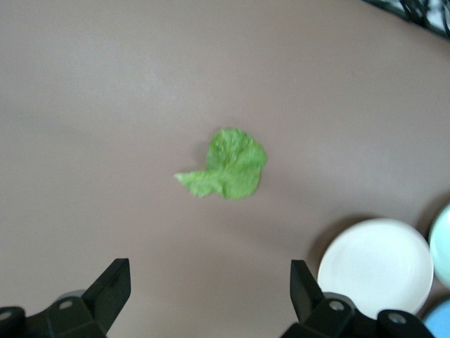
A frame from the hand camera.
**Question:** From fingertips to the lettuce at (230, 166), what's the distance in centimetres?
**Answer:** 34.3 cm.

